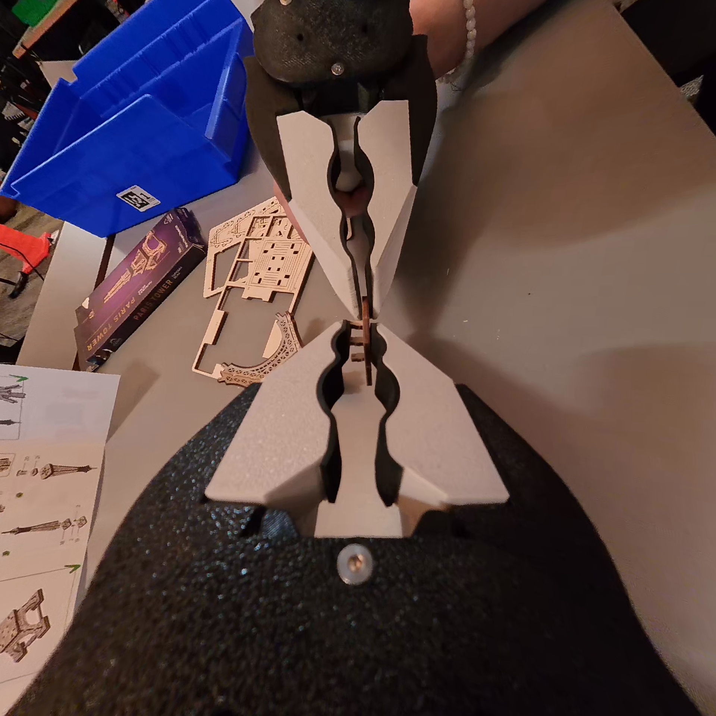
[request] what is distance of the cut-out wooden sheet at 256,271 to the camera
Reply in plain English.
[reply] The z-distance from the camera to the cut-out wooden sheet at 256,271 is 0.281 m.
[request] Estimate the true distance between the blue bin at 128,155 and the cut-out wooden sheet at 256,271. Reply in plain English.
[reply] The actual distance between the blue bin at 128,155 and the cut-out wooden sheet at 256,271 is close to 0.190 m.
[request] Compare the thin wooden plate at 367,348 with the spot at pixel 678,33: which one is closer to the camera? Reply in plain English.
[reply] Out of the thin wooden plate at 367,348 and the spot at pixel 678,33, closest to the camera is the thin wooden plate at 367,348.
[request] Camera distance of the grey table at 542,271? Reply in plain English.
[reply] Measured from the camera, the grey table at 542,271 is 0.181 m away.
[request] Tell me the distance between the spot at pixel 559,100 and the purple box at 139,286. Reply in plain English.
[reply] The estimated distance from the purple box at 139,286 to the spot at pixel 559,100 is 0.413 m.
